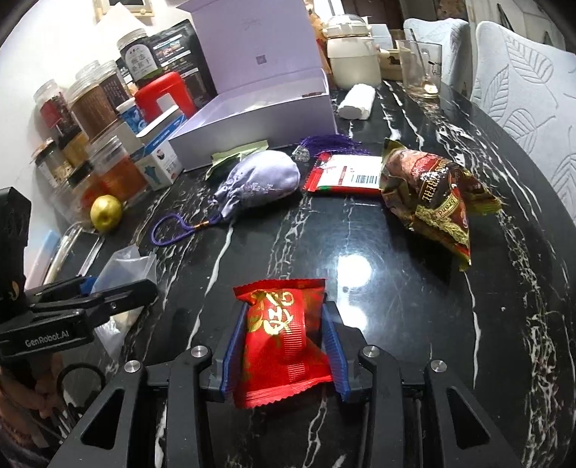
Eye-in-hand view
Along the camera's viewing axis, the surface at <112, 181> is 266 mm out.
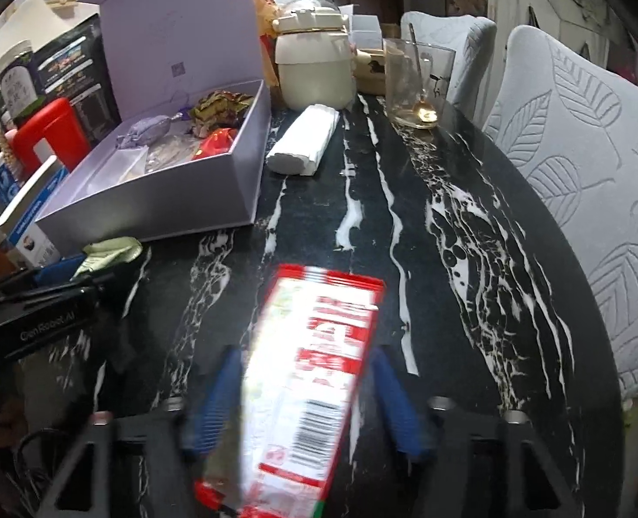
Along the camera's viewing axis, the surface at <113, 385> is 114 mm out.
